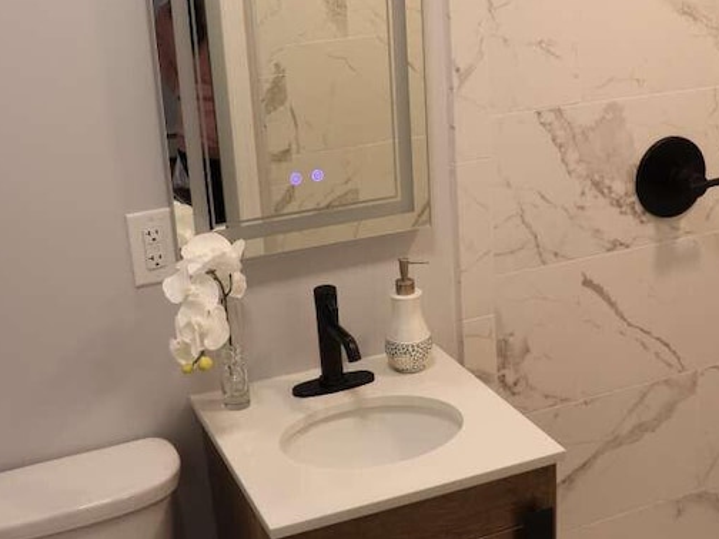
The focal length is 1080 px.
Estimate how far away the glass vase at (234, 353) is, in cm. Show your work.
Edges: (223, 297), (240, 409)
Actual size ≈ 20.2 cm
Size in the image = √((240 − 223)² + (409 − 297)²) = 113 px
Distance = focal length × actual size ÷ size in the image = 1080 × 20.2 ÷ 113 = 193.1 cm
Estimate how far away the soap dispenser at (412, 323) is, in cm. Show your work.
Edges: (407, 259), (395, 372)
Actual size ≈ 21.1 cm
Size in the image = √((407 − 395)² + (372 − 259)²) = 114 px
Distance = focal length × actual size ÷ size in the image = 1080 × 21.1 ÷ 114 = 199.9 cm
